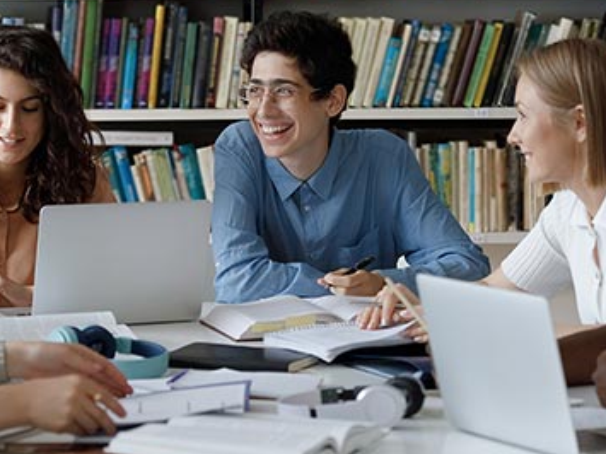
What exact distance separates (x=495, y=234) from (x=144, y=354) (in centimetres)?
225

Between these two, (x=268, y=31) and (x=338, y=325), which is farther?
(x=268, y=31)

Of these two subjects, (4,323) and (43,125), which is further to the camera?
(43,125)

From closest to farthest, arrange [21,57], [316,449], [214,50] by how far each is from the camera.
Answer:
[316,449] → [21,57] → [214,50]

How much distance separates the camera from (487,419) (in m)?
1.64

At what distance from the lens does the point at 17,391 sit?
1.60 m

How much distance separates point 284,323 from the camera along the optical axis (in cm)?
238

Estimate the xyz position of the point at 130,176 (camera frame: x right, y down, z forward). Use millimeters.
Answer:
(-474, -138, 4098)

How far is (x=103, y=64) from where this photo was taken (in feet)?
13.2

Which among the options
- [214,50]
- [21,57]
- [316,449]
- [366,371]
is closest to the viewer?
[316,449]

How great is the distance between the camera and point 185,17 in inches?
158

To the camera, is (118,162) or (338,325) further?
(118,162)

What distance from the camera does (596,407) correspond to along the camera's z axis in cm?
185

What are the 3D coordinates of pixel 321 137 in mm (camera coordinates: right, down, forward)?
(39, -188, 3140)

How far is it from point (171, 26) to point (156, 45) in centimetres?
7

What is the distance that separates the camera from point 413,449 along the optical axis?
1.63 m

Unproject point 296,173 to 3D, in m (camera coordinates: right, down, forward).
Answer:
(-0.01, -0.11, 3.11)

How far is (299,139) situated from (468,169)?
3.87 feet

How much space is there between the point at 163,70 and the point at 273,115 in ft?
3.40

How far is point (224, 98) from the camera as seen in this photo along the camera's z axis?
406cm

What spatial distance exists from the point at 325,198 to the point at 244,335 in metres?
0.80

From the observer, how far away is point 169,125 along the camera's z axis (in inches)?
167

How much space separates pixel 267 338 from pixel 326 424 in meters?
0.68
